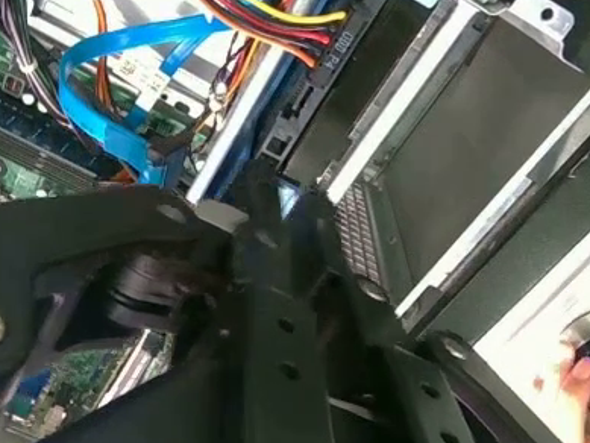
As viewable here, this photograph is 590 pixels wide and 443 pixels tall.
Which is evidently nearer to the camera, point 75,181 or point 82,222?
point 82,222

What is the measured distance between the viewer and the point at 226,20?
17.4 cm

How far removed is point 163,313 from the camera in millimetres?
108

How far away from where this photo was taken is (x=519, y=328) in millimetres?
423

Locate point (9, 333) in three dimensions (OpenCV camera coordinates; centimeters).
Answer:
(-3.3, 1.3, 6.6)

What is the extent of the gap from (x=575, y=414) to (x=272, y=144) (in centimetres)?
30.4

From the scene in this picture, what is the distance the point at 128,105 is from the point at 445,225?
15.8cm

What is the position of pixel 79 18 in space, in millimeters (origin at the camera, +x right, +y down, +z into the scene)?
(-114, -107, 312)

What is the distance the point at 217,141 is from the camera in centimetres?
19.6

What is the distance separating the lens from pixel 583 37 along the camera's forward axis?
6.33 inches

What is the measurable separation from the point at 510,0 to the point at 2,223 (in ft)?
0.464

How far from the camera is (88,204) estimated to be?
0.323 ft

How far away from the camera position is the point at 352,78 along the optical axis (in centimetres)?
18.0

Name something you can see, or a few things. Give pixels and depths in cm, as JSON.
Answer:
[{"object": "black plug", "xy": [319, 44], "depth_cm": 16.9}]

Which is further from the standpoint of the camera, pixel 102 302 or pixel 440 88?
pixel 440 88

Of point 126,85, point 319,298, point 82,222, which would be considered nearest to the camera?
point 82,222

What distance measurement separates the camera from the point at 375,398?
9.7cm

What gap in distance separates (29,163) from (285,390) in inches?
11.79
